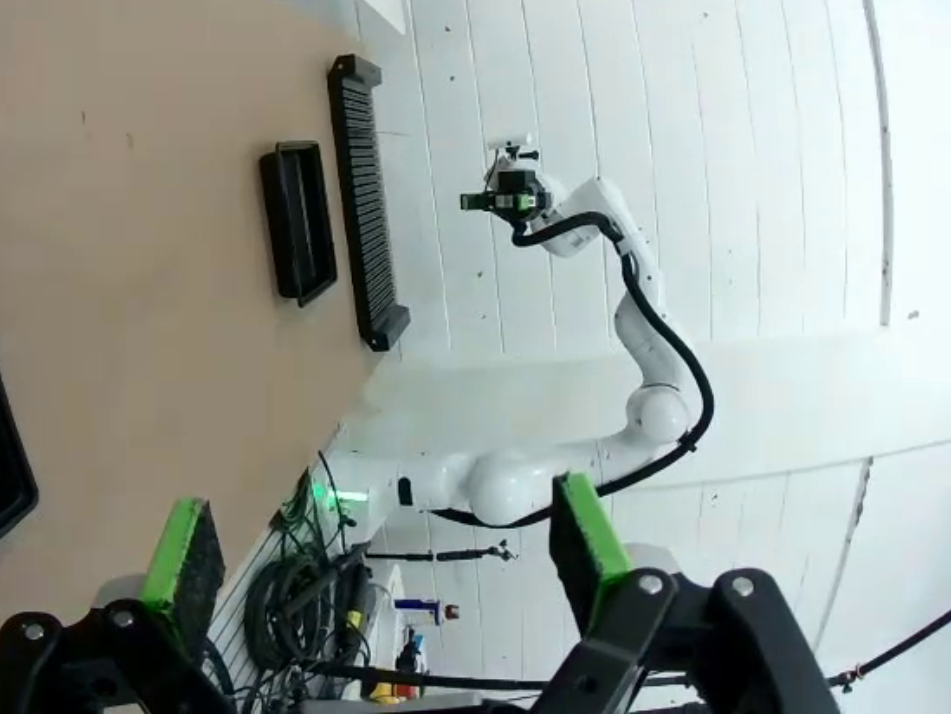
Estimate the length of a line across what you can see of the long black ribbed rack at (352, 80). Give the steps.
Real size ~ 47.7 cm
Edge pixels: (351, 56), (386, 349)
Size in the image = sqrt((386 - 351)**2 + (349 - 56)**2) = 295 px
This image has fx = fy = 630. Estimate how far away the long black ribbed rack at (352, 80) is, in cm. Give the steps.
Depth = focal length * real size / size in the image = 630 * 47.7 / 295 = 101.9 cm
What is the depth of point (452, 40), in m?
1.960
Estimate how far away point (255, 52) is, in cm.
67.3
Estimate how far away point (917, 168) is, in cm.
166.0
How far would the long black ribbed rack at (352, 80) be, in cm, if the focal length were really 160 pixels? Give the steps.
Depth = focal length * real size / size in the image = 160 * 47.7 / 295 = 25.9 cm
